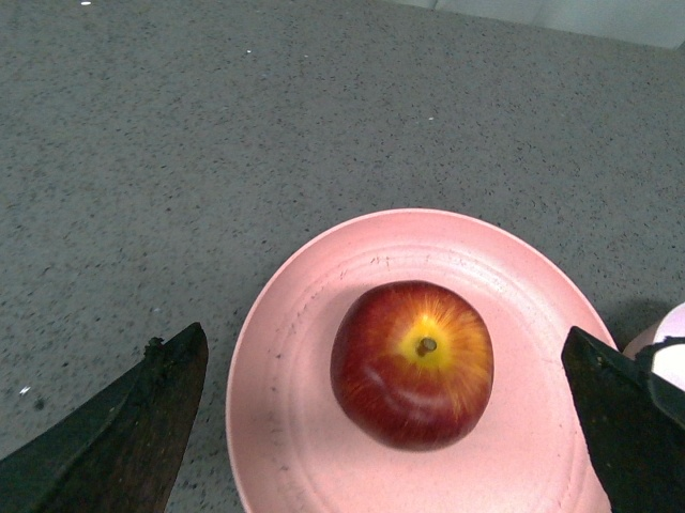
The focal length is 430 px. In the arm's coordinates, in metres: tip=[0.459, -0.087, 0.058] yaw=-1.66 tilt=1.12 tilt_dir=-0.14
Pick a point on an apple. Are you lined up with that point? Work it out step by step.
Apple: at (412, 368)
Where the gripper would land if it went straight down: (325, 454)
Gap right in the image ~ 0.030 m
Gap up in the image ~ 0.022 m
Image right, in the arm's axes = (cos(yaw), sin(yaw)) = (cos(-1.66), sin(-1.66)) = (-0.089, -0.996)
Image up, in the arm's axes = (-sin(yaw), cos(yaw)) = (0.996, -0.089)
Move = gap right * image right + gap up * image up = 0.030 * (-0.089, -0.996) + 0.022 * (0.996, -0.089) = (0.019, -0.032) m
Goal = tip + move = (0.459, -0.087) + (0.019, -0.032) = (0.478, -0.119) m
Length of the move = sqrt(0.019**2 + (-0.032)**2) = 0.037 m
Lined up (within 0.02 m)? 0.037 >= 0.02, so no
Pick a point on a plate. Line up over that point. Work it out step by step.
Plate: at (301, 456)
Where the gripper would land if it went straight down: (325, 454)
Gap right in the image ~ -0.012 m
Gap up in the image ~ -0.002 m
Image right, in the arm's axes = (cos(yaw), sin(yaw)) = (cos(-1.66), sin(-1.66)) = (-0.089, -0.996)
Image up, in the arm's axes = (-sin(yaw), cos(yaw)) = (0.996, -0.089)
Move = gap right * image right + gap up * image up = -0.012 * (-0.089, -0.996) + (-0.002) * (0.996, -0.089) = (-0.001, 0.012) m
Goal = tip + move = (0.459, -0.087) + (-0.001, 0.012) = (0.458, -0.075) m
Length of the move = sqrt((-0.001)**2 + 0.012**2) = 0.012 m
Already lined up (within 0.02 m)? 0.012 < 0.02, so yes
